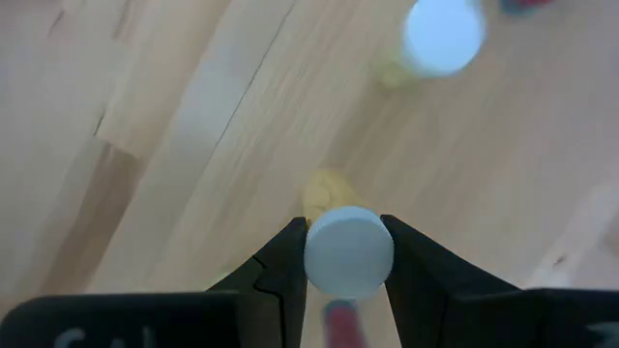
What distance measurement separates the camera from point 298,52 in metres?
0.160

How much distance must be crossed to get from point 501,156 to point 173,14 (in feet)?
0.704

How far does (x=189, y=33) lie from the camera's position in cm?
19.8

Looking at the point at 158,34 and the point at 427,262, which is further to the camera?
the point at 158,34

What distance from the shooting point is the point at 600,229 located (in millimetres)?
232

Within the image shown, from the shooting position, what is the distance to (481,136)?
17.2 cm

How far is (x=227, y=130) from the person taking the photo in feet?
0.537

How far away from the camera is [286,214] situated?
0.173 m

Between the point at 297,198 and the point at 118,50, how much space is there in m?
0.150

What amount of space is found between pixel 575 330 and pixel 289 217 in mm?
144

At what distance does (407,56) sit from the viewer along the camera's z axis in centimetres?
10.7

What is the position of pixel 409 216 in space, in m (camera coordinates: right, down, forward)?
(0.055, 0.022, 0.176)

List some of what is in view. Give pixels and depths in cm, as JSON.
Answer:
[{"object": "yellow bottle", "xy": [349, 252], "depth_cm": 8.8}]

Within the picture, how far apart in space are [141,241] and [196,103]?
4.05 inches

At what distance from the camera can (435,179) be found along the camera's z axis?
174 mm

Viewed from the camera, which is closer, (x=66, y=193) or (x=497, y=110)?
(x=497, y=110)

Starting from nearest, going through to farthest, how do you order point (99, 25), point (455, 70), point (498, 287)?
point (498, 287), point (455, 70), point (99, 25)

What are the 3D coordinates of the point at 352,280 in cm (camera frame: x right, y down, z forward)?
(1.1, 3.0, 8.9)
